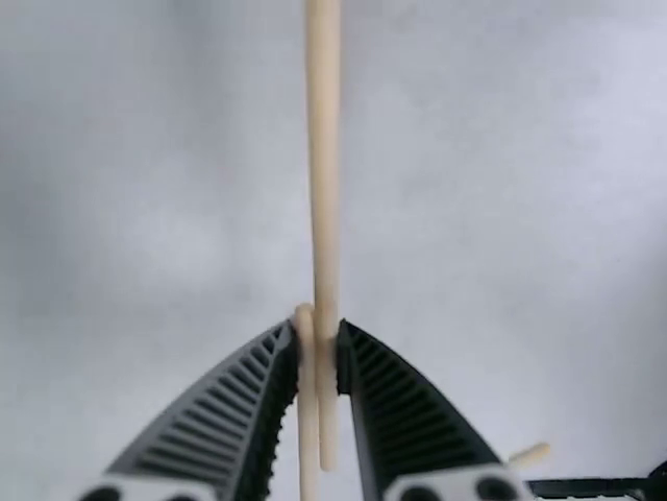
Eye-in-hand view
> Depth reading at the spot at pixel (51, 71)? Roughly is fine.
13cm
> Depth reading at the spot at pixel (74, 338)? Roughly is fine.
18cm
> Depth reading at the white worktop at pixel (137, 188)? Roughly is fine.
15cm
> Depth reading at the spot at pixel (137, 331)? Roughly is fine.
18cm
